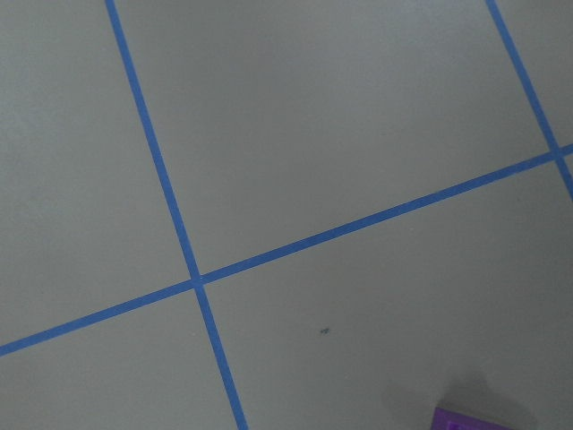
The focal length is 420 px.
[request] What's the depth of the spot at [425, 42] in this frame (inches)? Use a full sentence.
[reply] The range from the camera to the spot at [425, 42] is 17.9 inches.
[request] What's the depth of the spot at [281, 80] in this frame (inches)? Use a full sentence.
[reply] The range from the camera to the spot at [281, 80] is 17.9 inches.
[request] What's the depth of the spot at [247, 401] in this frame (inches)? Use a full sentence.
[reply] The range from the camera to the spot at [247, 401] is 16.5 inches.
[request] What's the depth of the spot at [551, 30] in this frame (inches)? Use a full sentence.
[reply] The range from the camera to the spot at [551, 30] is 17.8 inches.
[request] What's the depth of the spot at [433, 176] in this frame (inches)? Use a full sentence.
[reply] The range from the camera to the spot at [433, 176] is 17.2 inches.
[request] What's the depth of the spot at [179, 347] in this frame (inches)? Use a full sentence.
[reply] The range from the camera to the spot at [179, 347] is 16.8 inches.
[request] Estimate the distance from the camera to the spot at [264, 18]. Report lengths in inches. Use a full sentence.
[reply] The z-distance from the camera to the spot at [264, 18] is 18.2 inches.
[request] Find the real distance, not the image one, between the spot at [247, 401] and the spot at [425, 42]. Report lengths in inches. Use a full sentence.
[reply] The spot at [247, 401] and the spot at [425, 42] sit about 16.7 inches from each other.
